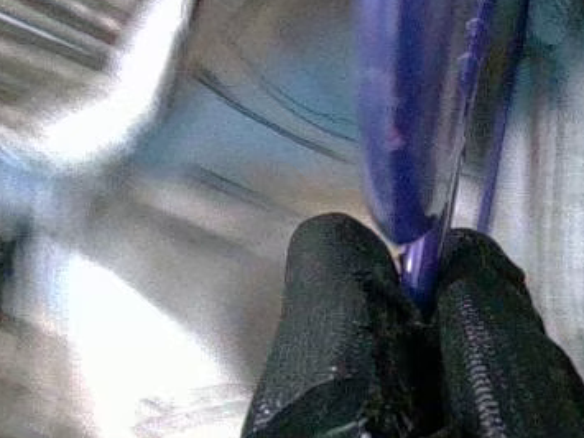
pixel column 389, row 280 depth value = 0.075 m
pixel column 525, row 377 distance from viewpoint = 0.063 m
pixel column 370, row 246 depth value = 0.079 m
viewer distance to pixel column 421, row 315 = 0.077 m
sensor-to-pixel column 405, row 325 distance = 0.072 m
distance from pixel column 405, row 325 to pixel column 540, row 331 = 0.014 m
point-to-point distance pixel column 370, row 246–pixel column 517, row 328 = 0.019 m
